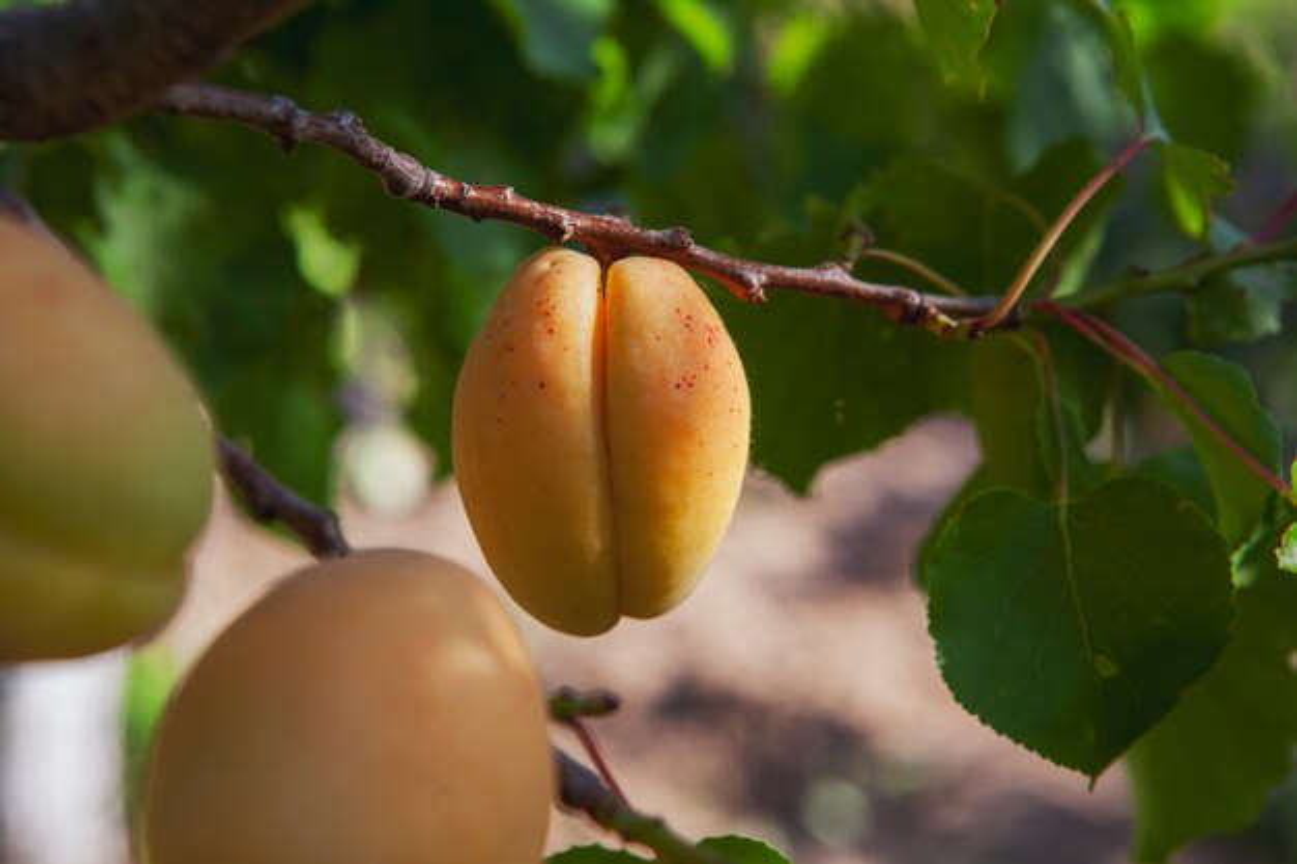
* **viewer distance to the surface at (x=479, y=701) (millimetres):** 319
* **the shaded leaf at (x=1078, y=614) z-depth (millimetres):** 396
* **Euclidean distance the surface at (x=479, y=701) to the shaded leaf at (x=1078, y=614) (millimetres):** 119
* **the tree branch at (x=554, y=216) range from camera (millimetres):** 351
